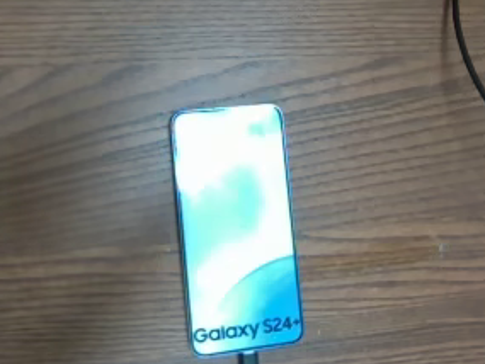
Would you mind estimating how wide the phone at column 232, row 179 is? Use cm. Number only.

7.3

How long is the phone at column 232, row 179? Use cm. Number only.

15.6

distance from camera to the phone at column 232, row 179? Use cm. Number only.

36.5

